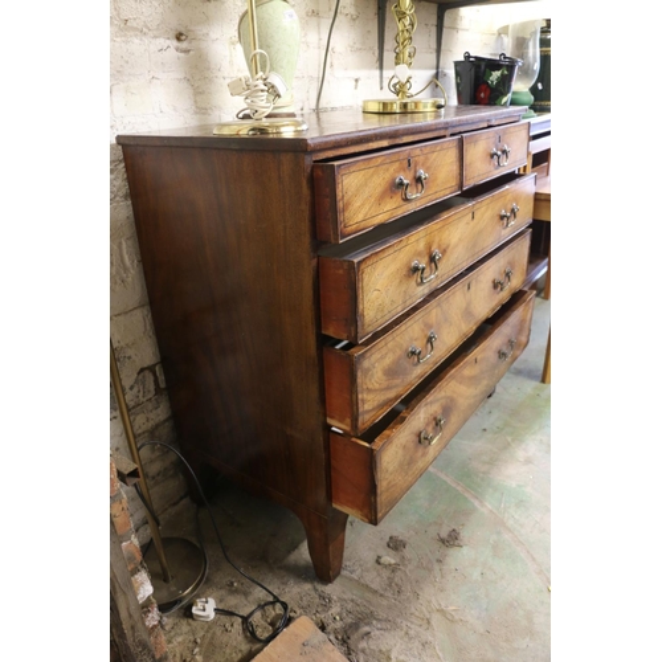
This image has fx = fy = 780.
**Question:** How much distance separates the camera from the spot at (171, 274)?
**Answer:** 1.812 m.

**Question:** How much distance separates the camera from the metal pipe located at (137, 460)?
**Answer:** 1.804 m.

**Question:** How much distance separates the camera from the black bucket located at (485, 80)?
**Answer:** 2.418 m.

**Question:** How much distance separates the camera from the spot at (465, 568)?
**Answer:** 1.931 m.

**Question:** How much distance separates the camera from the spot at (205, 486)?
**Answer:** 2.118 m.

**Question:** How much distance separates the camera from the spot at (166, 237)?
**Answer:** 1.772 m.

